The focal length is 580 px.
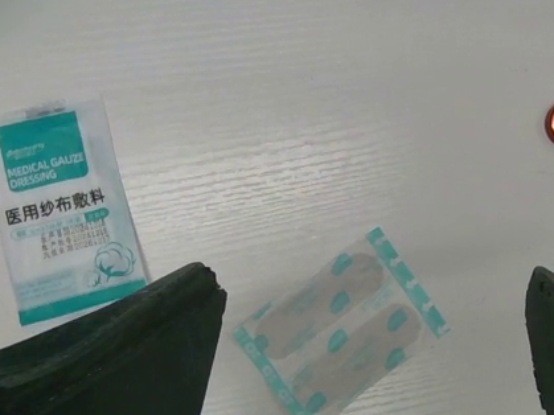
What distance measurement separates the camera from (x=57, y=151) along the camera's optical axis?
11.50 inches

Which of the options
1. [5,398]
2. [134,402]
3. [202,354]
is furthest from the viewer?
[202,354]

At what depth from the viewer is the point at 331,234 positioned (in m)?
0.29

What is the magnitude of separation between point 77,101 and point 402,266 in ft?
0.57

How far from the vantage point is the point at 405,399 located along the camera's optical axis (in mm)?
279

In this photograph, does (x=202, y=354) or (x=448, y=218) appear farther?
(x=448, y=218)

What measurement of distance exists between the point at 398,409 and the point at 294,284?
0.266 feet

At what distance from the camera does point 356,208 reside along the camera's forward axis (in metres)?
0.29

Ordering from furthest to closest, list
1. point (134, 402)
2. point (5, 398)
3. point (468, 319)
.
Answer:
1. point (468, 319)
2. point (134, 402)
3. point (5, 398)

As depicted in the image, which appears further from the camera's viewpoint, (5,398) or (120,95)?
(120,95)

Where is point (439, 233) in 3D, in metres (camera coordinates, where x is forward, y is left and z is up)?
(0.283, -0.083, -0.013)

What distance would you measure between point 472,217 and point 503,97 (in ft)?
0.22

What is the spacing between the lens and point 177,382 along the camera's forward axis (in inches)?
4.96

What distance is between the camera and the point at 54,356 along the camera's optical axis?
94 millimetres

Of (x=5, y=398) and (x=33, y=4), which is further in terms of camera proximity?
(x=33, y=4)

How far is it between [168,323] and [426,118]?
0.20 m

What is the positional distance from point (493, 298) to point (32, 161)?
233mm

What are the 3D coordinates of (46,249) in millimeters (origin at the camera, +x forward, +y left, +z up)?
(290, 104, -19)

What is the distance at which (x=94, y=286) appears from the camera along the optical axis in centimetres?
28.8

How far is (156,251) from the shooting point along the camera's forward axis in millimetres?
288

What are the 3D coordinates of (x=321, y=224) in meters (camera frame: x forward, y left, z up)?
(0.286, -0.023, -0.008)

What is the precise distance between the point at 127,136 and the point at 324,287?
119mm

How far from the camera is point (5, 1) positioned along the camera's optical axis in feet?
0.98
